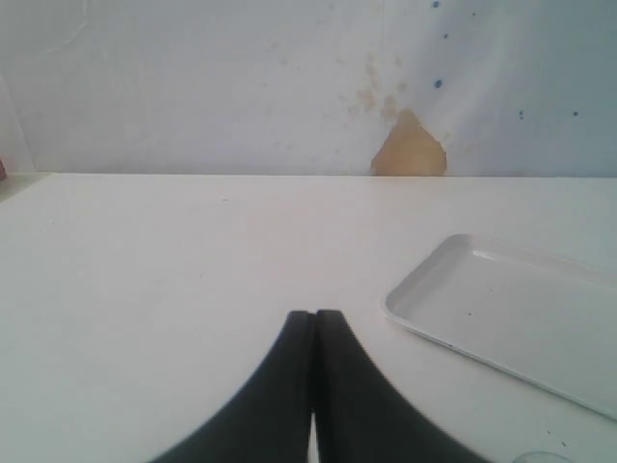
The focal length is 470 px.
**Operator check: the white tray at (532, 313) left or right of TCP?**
Right, judging by the image.

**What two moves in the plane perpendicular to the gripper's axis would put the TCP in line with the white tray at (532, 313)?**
Go 7.8 inches to the right and 6.4 inches down.

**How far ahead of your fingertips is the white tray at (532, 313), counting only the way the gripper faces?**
10.3 inches.

